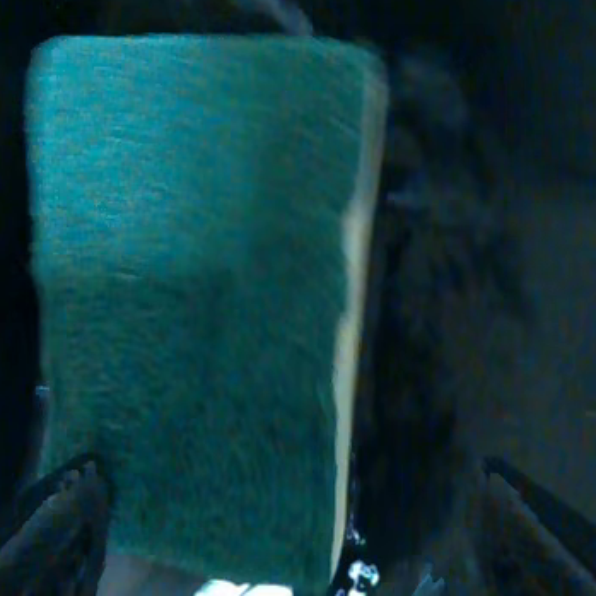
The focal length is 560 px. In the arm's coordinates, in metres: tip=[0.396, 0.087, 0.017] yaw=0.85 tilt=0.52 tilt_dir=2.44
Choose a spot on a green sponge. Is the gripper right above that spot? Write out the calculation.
Green sponge: at (192, 289)
Going straight down, the gripper lands at: (284, 485)
Gap right in the picture ≈ -0.015 m
Gap up in the picture ≈ 0.034 m
Picture right, in the arm's axes = (cos(yaw), sin(yaw)) = (cos(0.85), sin(0.85)) = (0.660, 0.751)
Picture up, in the arm's axes = (-sin(yaw), cos(yaw)) = (-0.751, 0.660)
Move = gap right * picture right + gap up * picture up = -0.015 * (0.660, 0.751) + 0.034 * (-0.751, 0.660) = (-0.035, 0.011) m
Target = tip + move = (0.396, 0.087) + (-0.035, 0.011) = (0.361, 0.098) m
Length of the move = sqrt((-0.035)^2 + 0.011^2) = 0.037 m
Lined up (within 0.02 m)? 0.037 >= 0.02, so no
